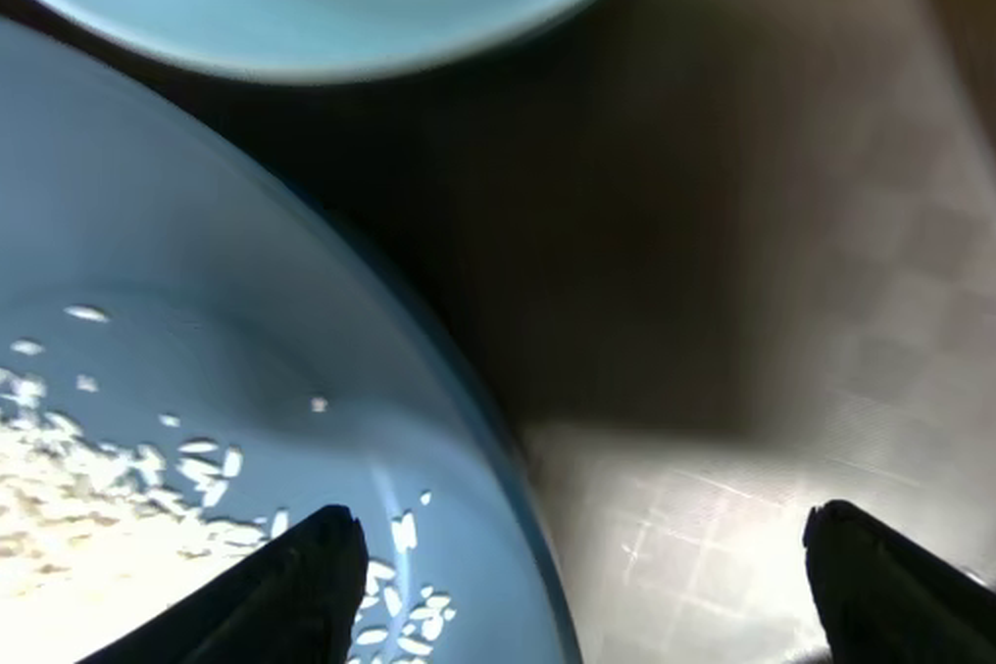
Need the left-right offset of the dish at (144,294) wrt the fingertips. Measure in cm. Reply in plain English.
The left/right gap between the gripper fingers and the dish at (144,294) measures 8.2 cm to the left.
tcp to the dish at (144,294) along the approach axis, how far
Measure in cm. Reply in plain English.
The along-axis distance from the fingertips to the dish at (144,294) works out to 3.9 cm.
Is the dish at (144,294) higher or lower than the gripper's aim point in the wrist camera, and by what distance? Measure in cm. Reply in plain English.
In the wrist camera image, the vertical offset of the dish at (144,294) from the gripper's pointing line is 2.2 cm up.
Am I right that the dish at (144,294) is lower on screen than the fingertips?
No.
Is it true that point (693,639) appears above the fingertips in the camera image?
No.
